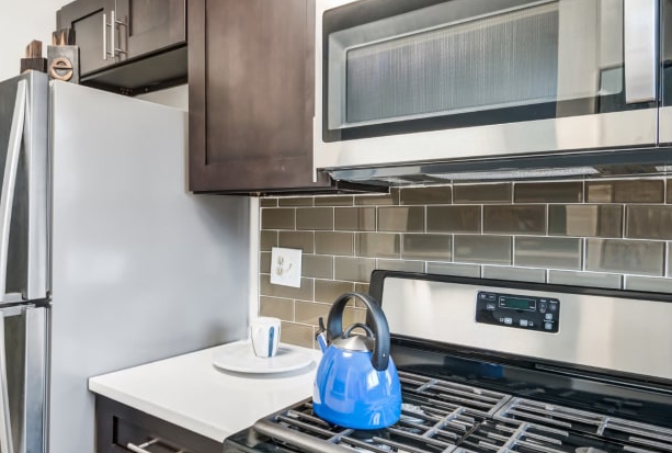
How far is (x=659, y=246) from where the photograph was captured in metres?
1.21

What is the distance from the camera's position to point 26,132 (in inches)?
50.4

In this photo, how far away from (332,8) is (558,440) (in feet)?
3.25

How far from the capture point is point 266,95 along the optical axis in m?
1.38

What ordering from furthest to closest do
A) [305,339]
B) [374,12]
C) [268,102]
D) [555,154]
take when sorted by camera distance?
[305,339] > [268,102] > [374,12] > [555,154]

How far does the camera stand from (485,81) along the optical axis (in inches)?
40.9

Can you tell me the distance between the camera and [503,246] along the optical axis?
54.7 inches

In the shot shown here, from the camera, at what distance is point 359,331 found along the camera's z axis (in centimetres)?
143

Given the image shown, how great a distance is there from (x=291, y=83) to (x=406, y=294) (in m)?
0.63

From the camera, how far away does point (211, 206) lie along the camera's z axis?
1729mm

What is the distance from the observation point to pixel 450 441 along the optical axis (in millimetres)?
972

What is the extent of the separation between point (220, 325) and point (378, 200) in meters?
0.69

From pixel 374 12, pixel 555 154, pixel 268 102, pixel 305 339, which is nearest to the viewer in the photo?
pixel 555 154

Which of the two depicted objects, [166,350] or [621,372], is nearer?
[621,372]

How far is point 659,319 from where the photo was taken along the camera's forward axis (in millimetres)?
1156

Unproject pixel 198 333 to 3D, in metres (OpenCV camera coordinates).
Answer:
(-0.45, 0.35, 1.70)

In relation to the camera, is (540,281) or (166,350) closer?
(540,281)

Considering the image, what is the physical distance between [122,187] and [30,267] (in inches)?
12.8

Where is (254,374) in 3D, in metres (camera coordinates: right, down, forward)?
(-0.22, 0.40, 1.44)

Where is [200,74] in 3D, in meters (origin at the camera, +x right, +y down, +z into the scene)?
(-0.41, -0.45, 1.53)

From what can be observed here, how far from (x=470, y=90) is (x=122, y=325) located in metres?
1.10

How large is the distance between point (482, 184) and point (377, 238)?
34 centimetres

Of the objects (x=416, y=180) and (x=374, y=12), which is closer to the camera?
(x=374, y=12)
